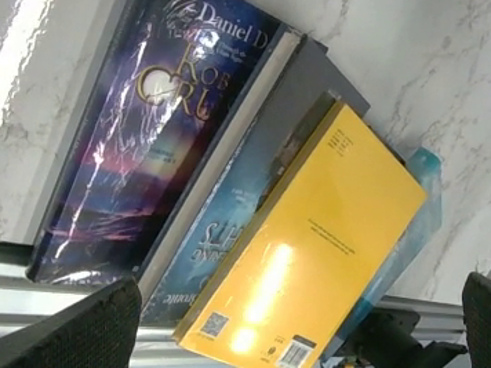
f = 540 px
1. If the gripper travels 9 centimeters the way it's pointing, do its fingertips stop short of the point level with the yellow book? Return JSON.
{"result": true}
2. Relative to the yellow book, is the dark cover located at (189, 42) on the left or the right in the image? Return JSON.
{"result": "left"}
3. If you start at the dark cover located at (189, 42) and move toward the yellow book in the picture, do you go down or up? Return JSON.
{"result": "down"}
